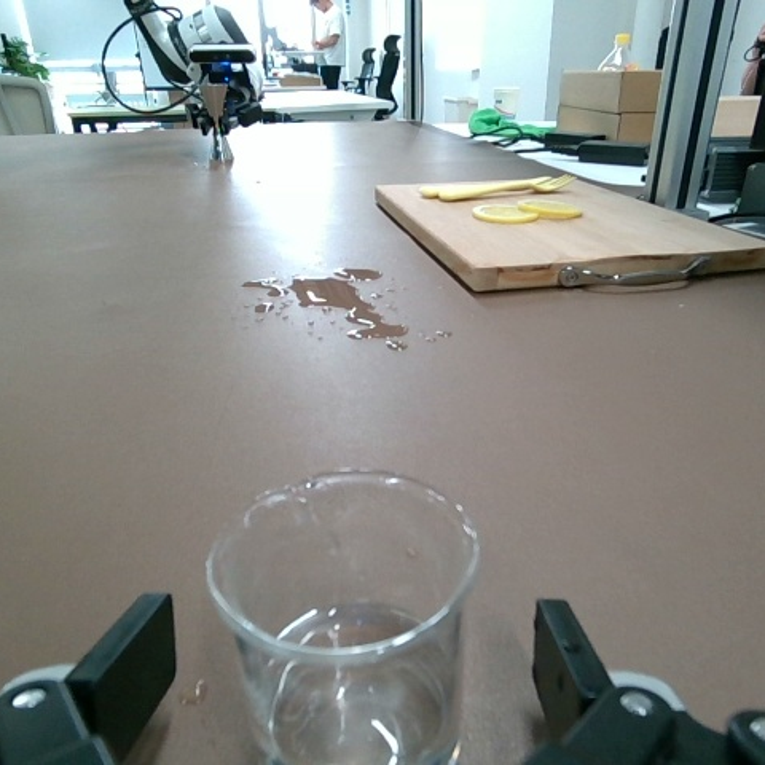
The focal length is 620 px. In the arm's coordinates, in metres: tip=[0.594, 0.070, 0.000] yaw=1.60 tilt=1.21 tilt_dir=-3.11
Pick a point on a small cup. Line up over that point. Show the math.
Small cup: at (341, 577)
Going straight down, the gripper lands at: (361, 630)
Gap right in the picture ≈ -0.006 m
Gap up in the picture ≈ 0.019 m
Picture right, in the arm's axes = (cos(yaw), sin(yaw)) = (cos(1.60), sin(1.60)) = (-0.029, 1.000)
Picture up, in the arm's axes = (-sin(yaw), cos(yaw)) = (-1.000, -0.029)
Move = gap right · picture right + gap up · picture up = -0.006 · (-0.029, 1.000) + 0.019 · (-1.000, -0.029) = (-0.019, -0.007) m
New position = tip + move = (0.594, 0.070) + (-0.019, -0.007) = (0.575, 0.063) m
Length of the move = √((-0.019)² + (-0.007)²) = 0.02025 m
Lined up already (within 0.02 m)? 0.02025 ≥ 0.02, so no
